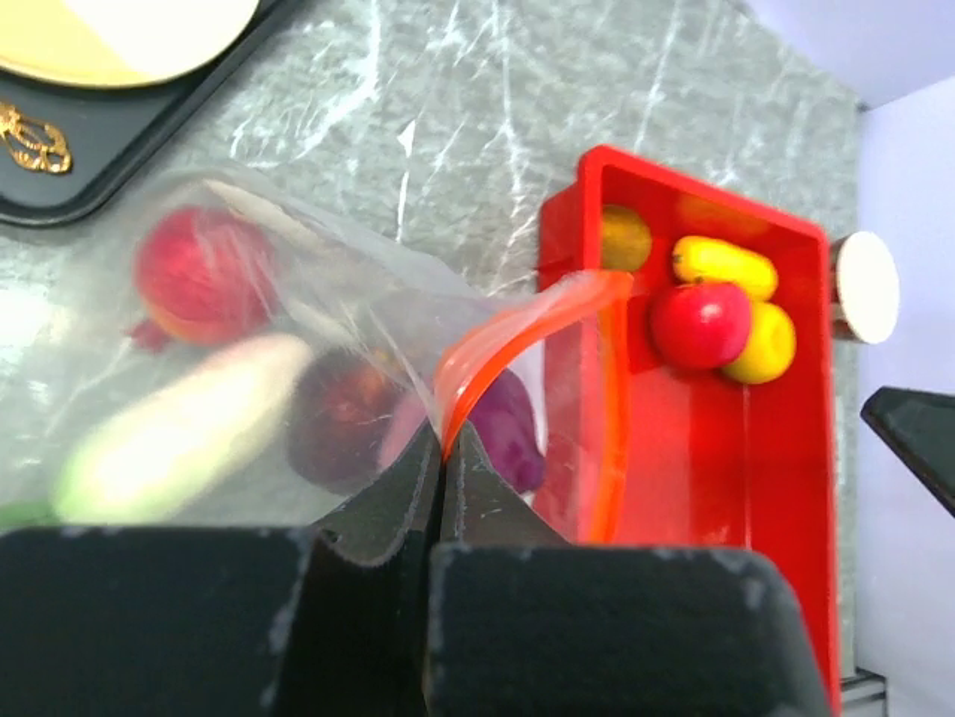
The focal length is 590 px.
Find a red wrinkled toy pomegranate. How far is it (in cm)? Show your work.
Pixel: (203, 269)
Edges: (202, 208), (202, 344)
Apparent span = 344 - 208 = 136 px
Physical span: about 7.5 cm
Depth = focal length * physical span / apparent span = 590 * 7.5 / 136 = 32.5 cm
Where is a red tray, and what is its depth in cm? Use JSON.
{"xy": [731, 459], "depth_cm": 54.6}
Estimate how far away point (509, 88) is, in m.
0.45
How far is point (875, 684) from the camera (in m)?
0.66
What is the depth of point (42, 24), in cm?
29.2
